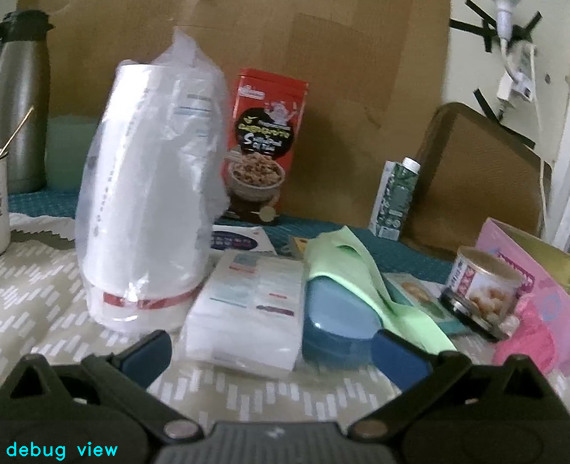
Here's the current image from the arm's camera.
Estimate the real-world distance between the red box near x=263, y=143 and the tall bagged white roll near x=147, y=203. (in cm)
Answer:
24.7 centimeters
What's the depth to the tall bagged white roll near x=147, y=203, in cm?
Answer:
15.4 centimeters
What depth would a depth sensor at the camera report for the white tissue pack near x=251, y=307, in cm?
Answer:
17.8 centimeters
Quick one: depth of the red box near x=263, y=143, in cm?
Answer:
37.9 centimeters
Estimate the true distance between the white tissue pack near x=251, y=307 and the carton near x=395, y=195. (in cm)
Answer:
36.7 centimeters
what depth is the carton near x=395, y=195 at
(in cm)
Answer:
47.5 centimeters
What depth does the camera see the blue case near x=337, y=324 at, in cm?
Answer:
18.0 centimeters
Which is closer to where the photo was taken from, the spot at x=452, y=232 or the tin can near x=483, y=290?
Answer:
the tin can near x=483, y=290
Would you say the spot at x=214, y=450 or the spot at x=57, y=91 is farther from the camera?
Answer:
the spot at x=57, y=91
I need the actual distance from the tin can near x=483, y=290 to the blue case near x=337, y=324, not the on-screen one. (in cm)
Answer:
19.6 centimeters
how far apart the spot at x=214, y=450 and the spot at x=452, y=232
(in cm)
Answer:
60.9 centimeters
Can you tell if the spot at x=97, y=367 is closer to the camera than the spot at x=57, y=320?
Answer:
yes
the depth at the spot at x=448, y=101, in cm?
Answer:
49.6 centimeters
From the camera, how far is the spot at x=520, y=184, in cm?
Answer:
52.7 centimeters
